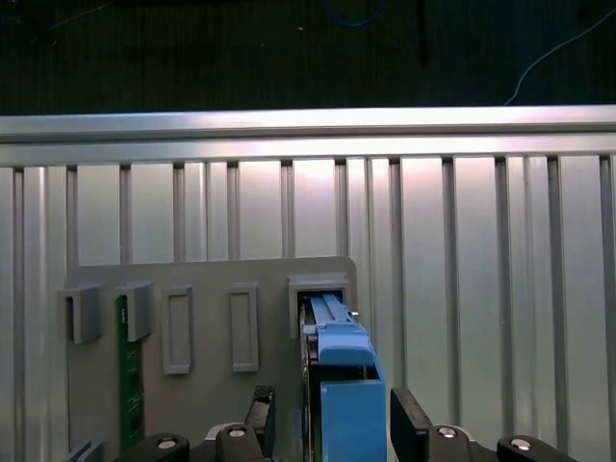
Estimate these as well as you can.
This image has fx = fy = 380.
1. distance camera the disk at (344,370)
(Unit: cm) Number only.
12.6
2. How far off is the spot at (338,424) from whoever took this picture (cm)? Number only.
12.2
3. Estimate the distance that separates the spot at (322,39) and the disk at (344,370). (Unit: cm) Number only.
114.0
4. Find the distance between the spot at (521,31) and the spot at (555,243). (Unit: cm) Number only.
111.9
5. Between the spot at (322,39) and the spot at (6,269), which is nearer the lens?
spot at (6,269)
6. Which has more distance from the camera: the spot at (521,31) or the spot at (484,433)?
spot at (521,31)
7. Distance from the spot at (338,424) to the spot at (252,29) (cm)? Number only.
117.9
